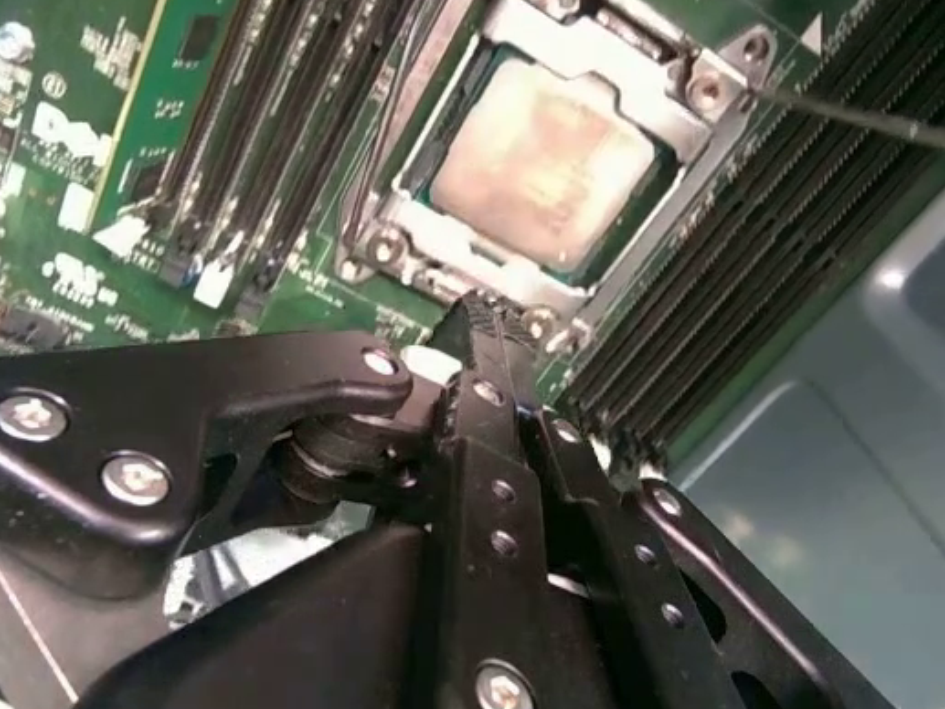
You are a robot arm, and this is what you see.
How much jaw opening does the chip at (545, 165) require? Approximately 4.3 cm
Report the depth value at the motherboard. Approximately 14.4 cm
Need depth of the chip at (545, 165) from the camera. Approximately 17.1 cm
